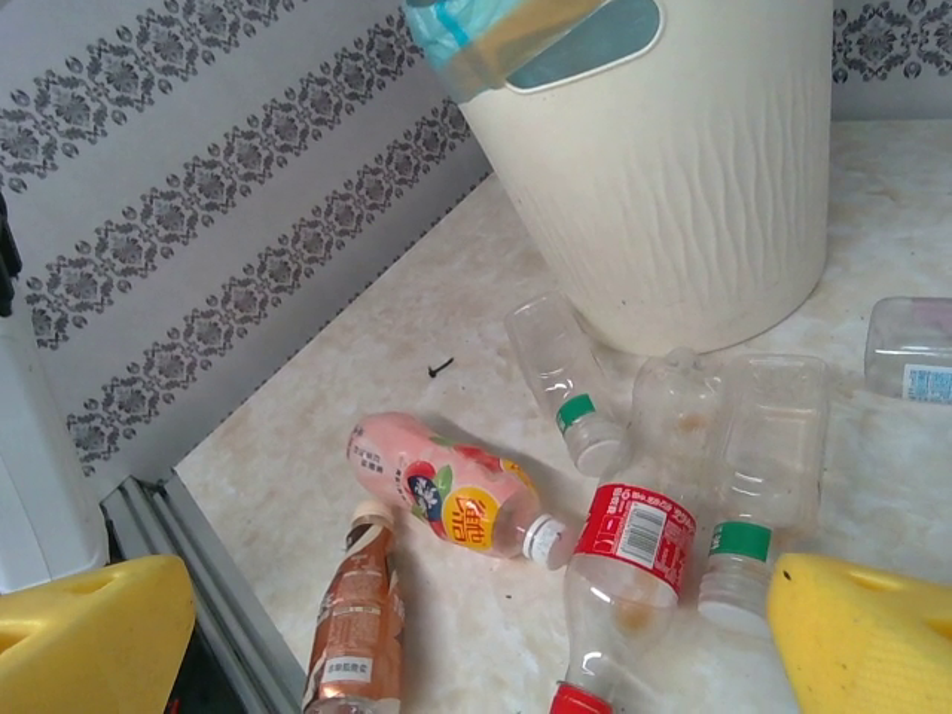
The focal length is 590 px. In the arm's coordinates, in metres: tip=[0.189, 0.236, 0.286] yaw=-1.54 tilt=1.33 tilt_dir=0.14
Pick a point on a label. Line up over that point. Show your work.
Label: at (635, 527)
Where the gripper would land: below the picture
Error right in the picture ≈ -0.001 m
Error up in the picture ≈ 0.136 m
Picture right, in the arm's axes = (cos(yaw), sin(yaw)) = (cos(-1.54), sin(-1.54)) = (0.031, -1.000)
Picture up, in the arm's axes = (-sin(yaw), cos(yaw)) = (1.000, 0.031)
Move = error right × picture right + error up × picture up = -0.001 × (0.031, -1.000) + 0.136 × (1.000, 0.031) = (0.136, 0.005) m
New position = tip + move = (0.189, 0.236) + (0.136, 0.005) = (0.325, 0.241) m
Distance to move = √(0.136² + 0.005²) = 0.136 m
Lined up before the move (within 0.02 m)? 0.136 ≥ 0.02, so no
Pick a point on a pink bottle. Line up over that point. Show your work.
Pink bottle: at (470, 494)
Where the gripper would land: below the picture
Error right in the picture ≈ -0.098 m
Error up in the picture ≈ 0.186 m
Picture right, in the arm's axes = (cos(yaw), sin(yaw)) = (cos(-1.54), sin(-1.54)) = (0.031, -1.000)
Picture up, in the arm's axes = (-sin(yaw), cos(yaw)) = (1.000, 0.031)
Move = error right × picture right + error up × picture up = -0.098 × (0.031, -1.000) + 0.186 × (1.000, 0.031) = (0.183, 0.104) m
New position = tip + move = (0.189, 0.236) + (0.183, 0.104) = (0.372, 0.340) m
Distance to move = √(0.183² + 0.104²) = 0.210 m
Lined up before the move (within 0.02 m)? 0.210 ≥ 0.02, so no
